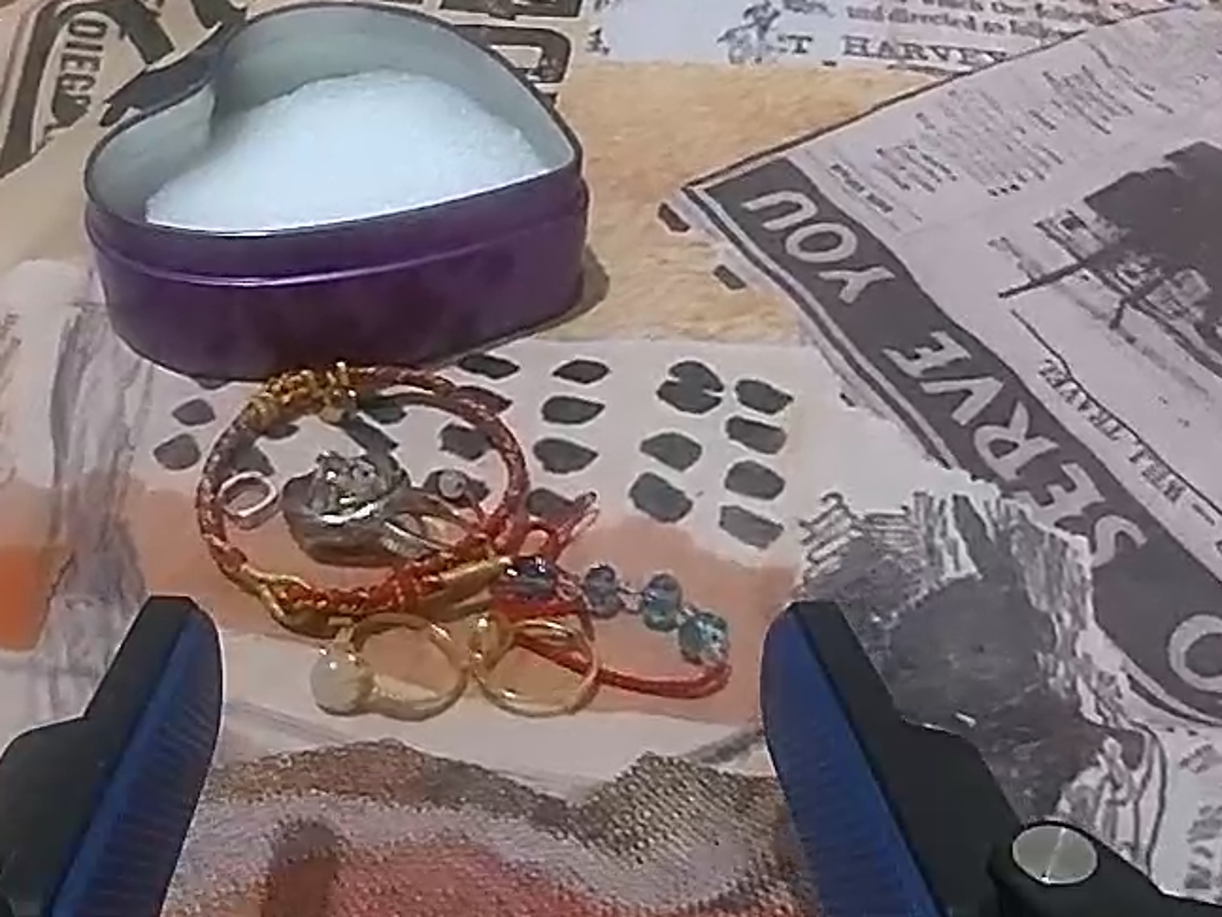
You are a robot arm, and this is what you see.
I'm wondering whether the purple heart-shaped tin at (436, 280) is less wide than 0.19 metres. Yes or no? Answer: yes
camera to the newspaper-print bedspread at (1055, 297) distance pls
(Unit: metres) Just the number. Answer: 0.223
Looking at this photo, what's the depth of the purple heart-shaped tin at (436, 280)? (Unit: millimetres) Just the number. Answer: 222
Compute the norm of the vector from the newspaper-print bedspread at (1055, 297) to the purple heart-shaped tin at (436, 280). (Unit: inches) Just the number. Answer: 5.1
